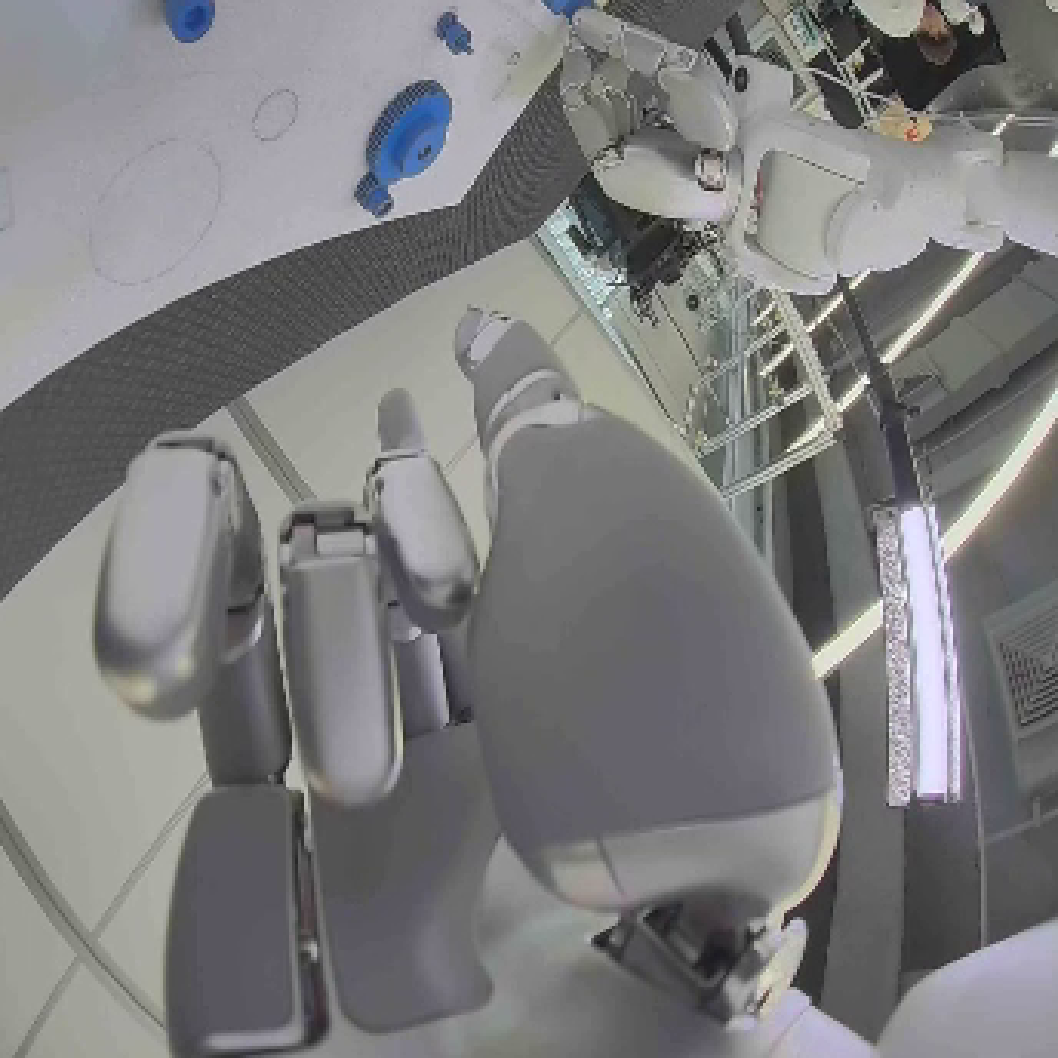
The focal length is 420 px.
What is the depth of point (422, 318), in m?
1.19
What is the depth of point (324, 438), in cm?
100.5
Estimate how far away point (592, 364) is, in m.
1.32
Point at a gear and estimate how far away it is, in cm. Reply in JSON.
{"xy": [410, 133], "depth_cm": 20.6}
